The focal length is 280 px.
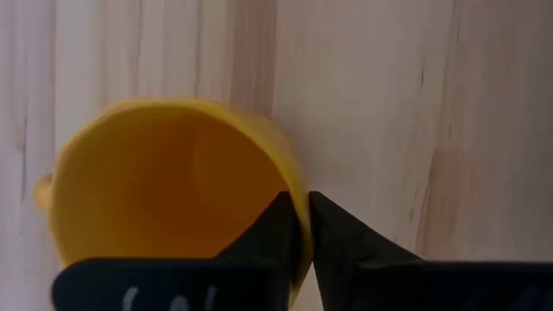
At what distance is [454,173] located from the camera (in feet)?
0.618

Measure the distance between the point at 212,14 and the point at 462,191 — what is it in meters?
0.205

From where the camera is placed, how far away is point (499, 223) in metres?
0.191

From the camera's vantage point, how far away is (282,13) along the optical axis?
180 millimetres

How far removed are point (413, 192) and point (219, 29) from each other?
0.169 metres

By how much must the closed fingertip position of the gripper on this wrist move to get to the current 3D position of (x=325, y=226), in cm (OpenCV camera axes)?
(0.3, 0.0, -3.1)

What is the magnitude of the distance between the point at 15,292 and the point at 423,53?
32.7 cm

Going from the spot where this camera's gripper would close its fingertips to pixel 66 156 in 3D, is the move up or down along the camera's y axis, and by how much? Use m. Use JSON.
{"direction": "up", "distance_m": 0.020}

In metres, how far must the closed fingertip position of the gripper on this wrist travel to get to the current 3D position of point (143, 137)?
0.082

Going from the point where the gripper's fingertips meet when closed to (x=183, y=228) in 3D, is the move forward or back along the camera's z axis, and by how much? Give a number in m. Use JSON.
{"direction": "forward", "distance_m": 0.046}

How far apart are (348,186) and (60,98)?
203 mm

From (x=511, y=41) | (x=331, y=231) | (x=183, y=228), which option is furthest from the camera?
(x=511, y=41)

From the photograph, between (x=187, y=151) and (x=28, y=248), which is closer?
(x=187, y=151)

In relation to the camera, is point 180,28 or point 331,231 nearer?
point 331,231

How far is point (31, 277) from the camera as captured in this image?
7.75 inches

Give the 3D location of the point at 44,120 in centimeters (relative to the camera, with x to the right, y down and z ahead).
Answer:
(-15.8, -2.6, 18.7)

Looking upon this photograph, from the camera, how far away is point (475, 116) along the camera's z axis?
185 millimetres

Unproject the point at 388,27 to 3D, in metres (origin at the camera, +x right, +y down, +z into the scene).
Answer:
(0.071, -0.085, 0.180)

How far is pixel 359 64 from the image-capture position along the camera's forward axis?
0.183 metres

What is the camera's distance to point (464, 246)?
19.3 centimetres

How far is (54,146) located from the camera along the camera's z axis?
189 millimetres

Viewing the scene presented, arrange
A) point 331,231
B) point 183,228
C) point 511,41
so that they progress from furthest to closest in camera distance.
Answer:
1. point 511,41
2. point 183,228
3. point 331,231

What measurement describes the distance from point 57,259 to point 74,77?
0.419ft

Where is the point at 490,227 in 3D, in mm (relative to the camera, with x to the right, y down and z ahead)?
(147, 48, 192)

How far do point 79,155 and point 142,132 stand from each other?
30 mm

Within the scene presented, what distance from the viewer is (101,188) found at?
4.56 inches

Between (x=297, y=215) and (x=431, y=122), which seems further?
(x=431, y=122)
